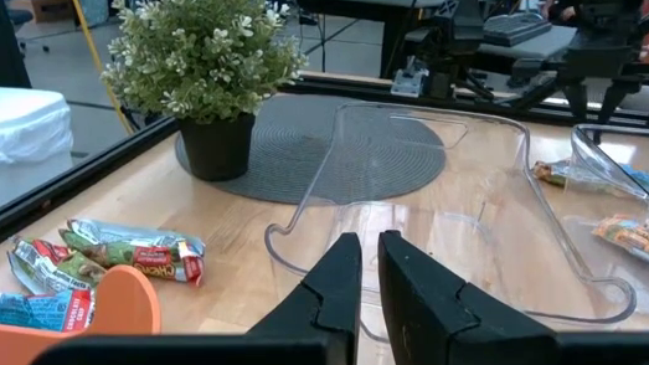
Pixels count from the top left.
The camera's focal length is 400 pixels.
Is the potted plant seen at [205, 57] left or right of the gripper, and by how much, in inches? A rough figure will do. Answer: left: 5 in
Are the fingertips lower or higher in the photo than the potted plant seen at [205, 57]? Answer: lower
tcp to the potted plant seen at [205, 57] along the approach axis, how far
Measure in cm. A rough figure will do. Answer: approximately 28 cm
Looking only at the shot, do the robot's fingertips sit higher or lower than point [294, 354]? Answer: higher
